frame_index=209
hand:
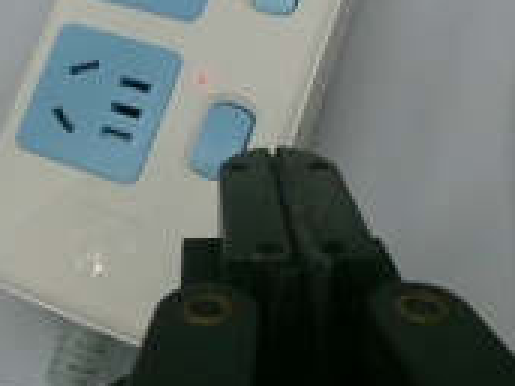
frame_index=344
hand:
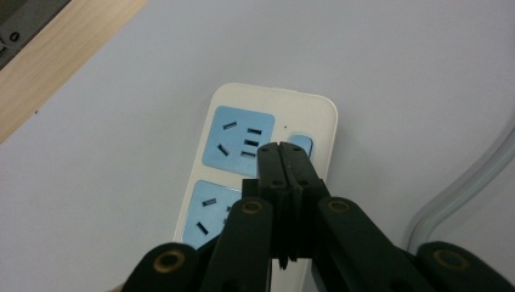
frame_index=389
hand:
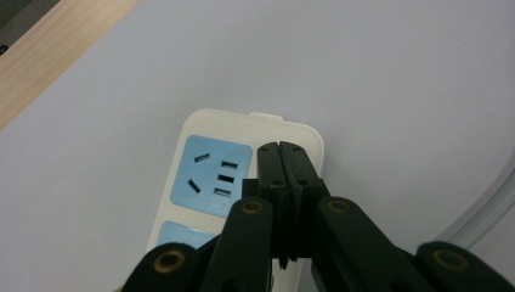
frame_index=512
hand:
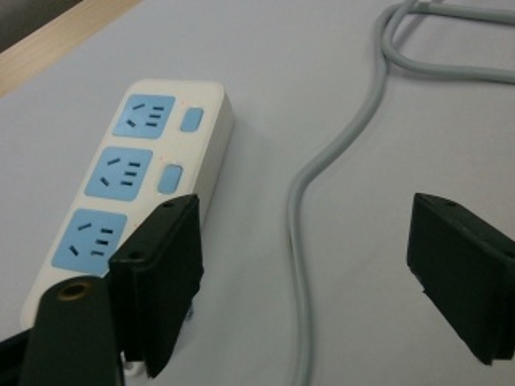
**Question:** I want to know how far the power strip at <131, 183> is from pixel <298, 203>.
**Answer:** About 98 mm

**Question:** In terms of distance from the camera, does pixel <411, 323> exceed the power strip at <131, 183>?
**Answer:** No

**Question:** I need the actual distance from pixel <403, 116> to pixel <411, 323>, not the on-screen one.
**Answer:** About 132 mm

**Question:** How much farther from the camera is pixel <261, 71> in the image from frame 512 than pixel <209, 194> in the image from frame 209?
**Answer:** 119 mm

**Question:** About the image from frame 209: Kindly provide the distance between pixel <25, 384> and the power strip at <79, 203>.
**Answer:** About 60 mm

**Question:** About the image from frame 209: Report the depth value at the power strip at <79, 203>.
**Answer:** About 153 mm

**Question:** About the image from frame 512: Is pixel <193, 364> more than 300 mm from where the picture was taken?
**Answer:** No

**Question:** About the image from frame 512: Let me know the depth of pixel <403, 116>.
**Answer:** About 227 mm

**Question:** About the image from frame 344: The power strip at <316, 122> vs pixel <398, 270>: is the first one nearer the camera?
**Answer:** No

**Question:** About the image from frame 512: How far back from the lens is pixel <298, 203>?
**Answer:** About 211 mm

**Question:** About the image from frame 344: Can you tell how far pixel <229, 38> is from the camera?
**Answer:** About 191 mm

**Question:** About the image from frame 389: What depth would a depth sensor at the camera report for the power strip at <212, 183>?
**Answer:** About 123 mm

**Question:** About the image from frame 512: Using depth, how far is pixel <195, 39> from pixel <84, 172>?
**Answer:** About 144 mm

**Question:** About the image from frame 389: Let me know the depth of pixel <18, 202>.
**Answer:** About 181 mm

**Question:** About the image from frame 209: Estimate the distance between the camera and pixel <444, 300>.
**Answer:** About 76 mm

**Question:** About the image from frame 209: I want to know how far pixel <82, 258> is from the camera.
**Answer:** About 151 mm

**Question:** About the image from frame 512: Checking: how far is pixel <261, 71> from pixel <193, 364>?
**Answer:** About 205 mm

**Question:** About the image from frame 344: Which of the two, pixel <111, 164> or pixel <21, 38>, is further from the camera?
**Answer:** Pixel <21, 38>

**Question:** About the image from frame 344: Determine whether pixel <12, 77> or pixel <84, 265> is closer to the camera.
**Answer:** Pixel <84, 265>

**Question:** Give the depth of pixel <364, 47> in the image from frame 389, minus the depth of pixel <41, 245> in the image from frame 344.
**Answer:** -38 mm

